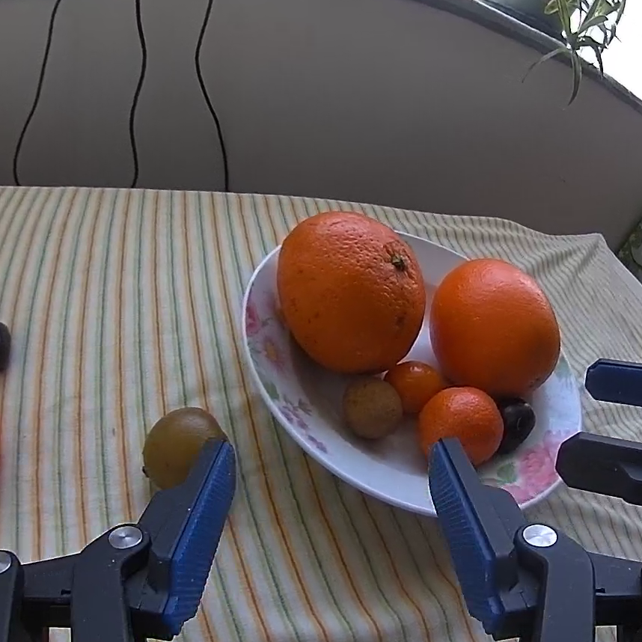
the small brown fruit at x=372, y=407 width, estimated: 2.5 centimetres.
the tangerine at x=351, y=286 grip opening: 6.1 centimetres.
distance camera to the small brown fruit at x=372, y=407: 18.3 centimetres.
